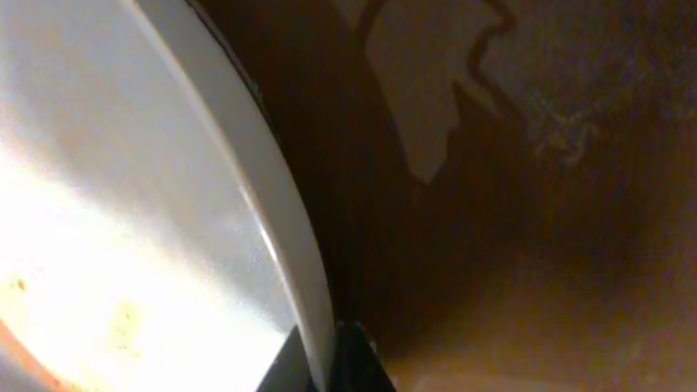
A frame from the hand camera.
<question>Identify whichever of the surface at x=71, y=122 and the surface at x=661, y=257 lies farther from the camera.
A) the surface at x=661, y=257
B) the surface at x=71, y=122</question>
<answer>B) the surface at x=71, y=122</answer>
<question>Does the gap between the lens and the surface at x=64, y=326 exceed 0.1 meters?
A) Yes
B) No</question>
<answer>A) Yes</answer>
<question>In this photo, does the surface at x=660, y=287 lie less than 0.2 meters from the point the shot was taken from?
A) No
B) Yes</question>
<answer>B) Yes</answer>
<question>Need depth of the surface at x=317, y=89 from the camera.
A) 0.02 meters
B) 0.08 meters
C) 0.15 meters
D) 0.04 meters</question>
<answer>B) 0.08 meters</answer>
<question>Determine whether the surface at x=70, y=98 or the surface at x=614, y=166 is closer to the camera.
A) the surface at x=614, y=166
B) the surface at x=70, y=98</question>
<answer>A) the surface at x=614, y=166</answer>
